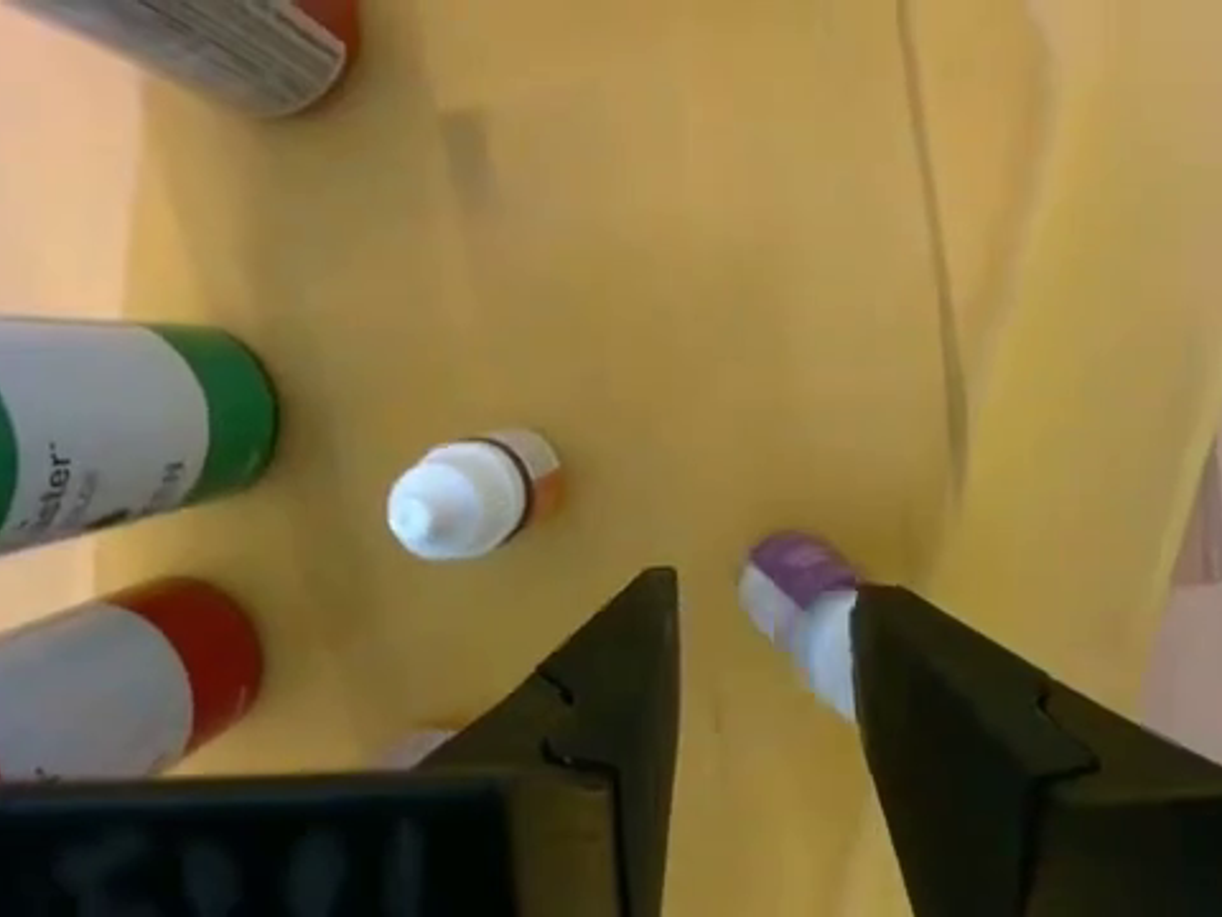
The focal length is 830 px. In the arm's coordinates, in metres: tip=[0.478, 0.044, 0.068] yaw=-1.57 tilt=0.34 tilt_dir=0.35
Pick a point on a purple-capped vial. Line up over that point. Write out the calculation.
Purple-capped vial: at (800, 607)
Where the gripper would land: (783, 565)
Gap right in the image ≈ 0.003 m
Gap up in the image ≈ -0.007 m
Image right, in the arm's axes = (cos(yaw), sin(yaw)) = (cos(-1.57), sin(-1.57)) = (0.001, -1.000)
Image up, in the arm's axes = (-sin(yaw), cos(yaw)) = (1.000, 0.001)
Move = gap right × image right + gap up × image up = 0.003 × (0.001, -1.000) + (-0.007) × (1.000, 0.001) = (-0.007, -0.003) m
New position = tip + move = (0.478, 0.044) + (-0.007, -0.003) = (0.471, 0.041) m
Distance to move = √((-0.007)² + (-0.003)²) = 0.008 m
Lined up before moving (within 0.02 m)? 0.008 < 0.02, so yes
